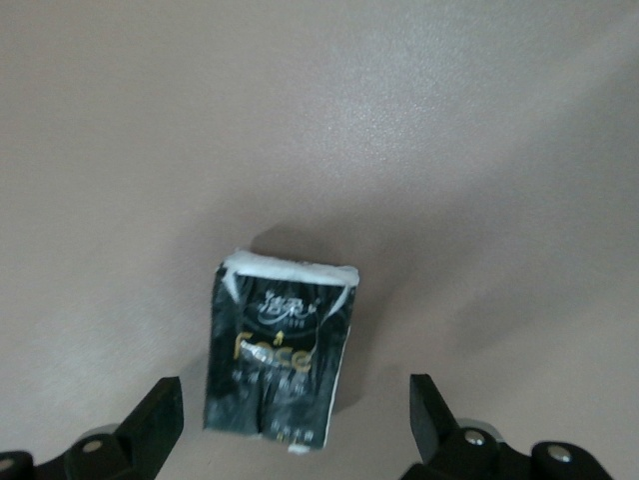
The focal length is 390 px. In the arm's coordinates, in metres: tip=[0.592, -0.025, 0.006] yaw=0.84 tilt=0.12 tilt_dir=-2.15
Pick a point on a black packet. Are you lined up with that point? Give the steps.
Black packet: pixel (281, 327)
Where the gripper would land: (296, 382)
Offset right in the picture ≈ -0.003 m
Offset up in the picture ≈ 0.028 m
Picture right, in the arm's axes = (cos(yaw), sin(yaw)) = (cos(0.84), sin(0.84)) = (0.667, 0.745)
Picture up, in the arm's axes = (-sin(yaw), cos(yaw)) = (-0.745, 0.667)
Move = offset right × picture right + offset up × picture up = -0.003 × (0.667, 0.745) + 0.028 × (-0.745, 0.667) = (-0.023, 0.016) m
Target = tip + move = (0.592, -0.025) + (-0.023, 0.016) = (0.569, -0.009) m
Distance to move = √((-0.023)² + 0.016²) = 0.028 m
Lined up (within 0.02 m)? 0.028 ≥ 0.02, so no
